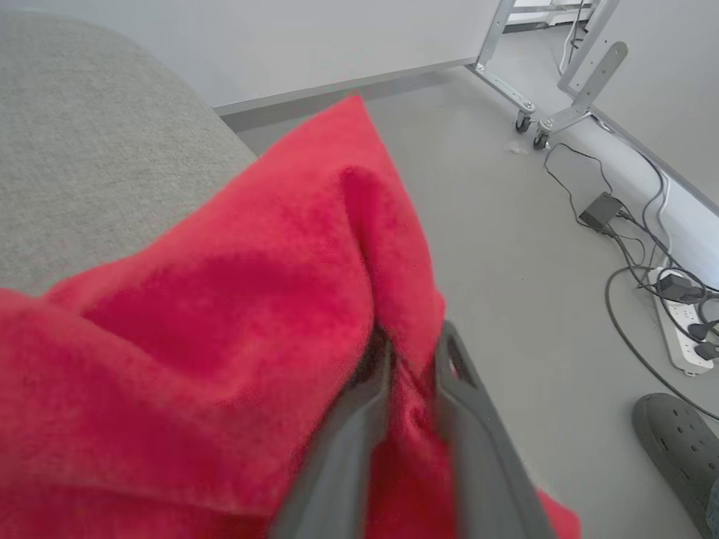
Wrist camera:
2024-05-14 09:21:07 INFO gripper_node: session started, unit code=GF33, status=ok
Estimate the camera's range to the power strip near (682, 317). Measure in centimeters. Around 54.4 centimeters.
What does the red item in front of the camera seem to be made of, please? It seems to be made of a soft, plush fabric.
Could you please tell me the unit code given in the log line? GF33
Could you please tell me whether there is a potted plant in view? No, there is no potted plant in view.
Tell me the distance from the viewpoint to the spot at pixel (18, 251). Measure in centimeters. Around 17.6 centimeters.
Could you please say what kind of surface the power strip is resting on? A smooth grey floor
